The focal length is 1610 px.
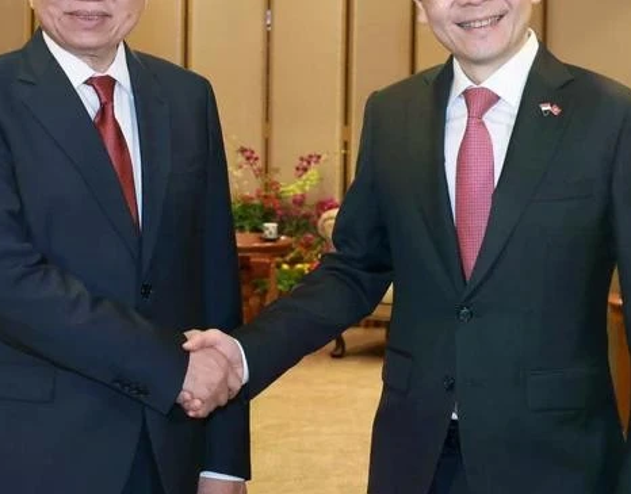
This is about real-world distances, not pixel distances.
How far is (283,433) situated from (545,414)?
190 inches

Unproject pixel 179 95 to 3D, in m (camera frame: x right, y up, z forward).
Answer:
(-0.24, 0.26, 2.78)

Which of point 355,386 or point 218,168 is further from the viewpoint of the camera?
point 355,386

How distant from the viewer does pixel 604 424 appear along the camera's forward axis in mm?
2622

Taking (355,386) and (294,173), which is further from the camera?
(294,173)

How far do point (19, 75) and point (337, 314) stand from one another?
729mm

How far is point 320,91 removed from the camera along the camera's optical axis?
37.3 ft

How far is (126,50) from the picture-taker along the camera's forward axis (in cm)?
279

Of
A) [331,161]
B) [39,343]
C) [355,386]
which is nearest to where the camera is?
[39,343]

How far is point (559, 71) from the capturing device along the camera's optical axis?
2.64m

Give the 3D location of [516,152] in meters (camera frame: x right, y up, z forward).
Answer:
(0.32, 0.15, 2.57)

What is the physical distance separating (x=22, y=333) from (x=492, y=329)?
0.74 m

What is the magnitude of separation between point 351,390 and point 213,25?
3.87 metres

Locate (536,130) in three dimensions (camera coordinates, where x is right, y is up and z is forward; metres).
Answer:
(0.35, 0.19, 2.58)

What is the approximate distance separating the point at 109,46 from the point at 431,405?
2.62 feet

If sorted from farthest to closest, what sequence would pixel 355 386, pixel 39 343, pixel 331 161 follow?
pixel 331 161 → pixel 355 386 → pixel 39 343

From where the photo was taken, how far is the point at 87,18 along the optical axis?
264 cm

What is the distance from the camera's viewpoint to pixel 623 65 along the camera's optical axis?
12.0 m

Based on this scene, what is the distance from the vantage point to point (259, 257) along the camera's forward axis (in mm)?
9488

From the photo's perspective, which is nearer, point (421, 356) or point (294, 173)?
point (421, 356)

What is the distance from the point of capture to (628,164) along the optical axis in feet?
8.32

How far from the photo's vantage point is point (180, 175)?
8.83ft

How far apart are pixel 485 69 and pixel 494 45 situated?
0.22ft
